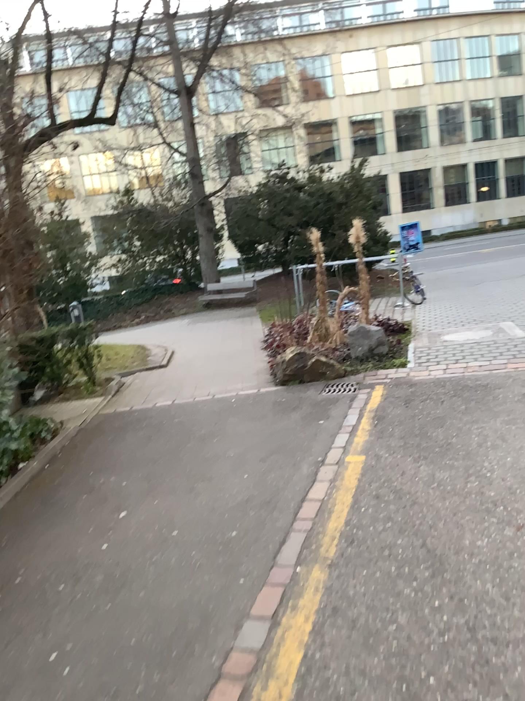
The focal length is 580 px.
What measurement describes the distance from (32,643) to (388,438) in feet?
9.31

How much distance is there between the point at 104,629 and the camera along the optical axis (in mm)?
2516

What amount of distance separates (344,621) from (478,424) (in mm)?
2517

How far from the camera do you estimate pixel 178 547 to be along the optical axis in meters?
3.17

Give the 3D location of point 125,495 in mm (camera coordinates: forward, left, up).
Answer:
(4012, 938, -1056)

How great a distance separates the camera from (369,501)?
344 cm

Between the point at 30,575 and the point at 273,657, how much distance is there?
5.02 feet

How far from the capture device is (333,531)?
313cm

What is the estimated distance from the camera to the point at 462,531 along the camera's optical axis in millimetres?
2896

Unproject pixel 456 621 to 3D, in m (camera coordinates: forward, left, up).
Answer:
(2.24, -0.76, -1.08)

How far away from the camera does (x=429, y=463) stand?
152 inches

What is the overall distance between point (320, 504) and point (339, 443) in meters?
1.06

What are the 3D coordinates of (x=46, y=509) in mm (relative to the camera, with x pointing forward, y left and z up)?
(3922, 1453, -1125)

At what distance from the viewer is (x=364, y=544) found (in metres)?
2.94

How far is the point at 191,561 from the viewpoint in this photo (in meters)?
3.01

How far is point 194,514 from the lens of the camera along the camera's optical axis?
3.56 meters
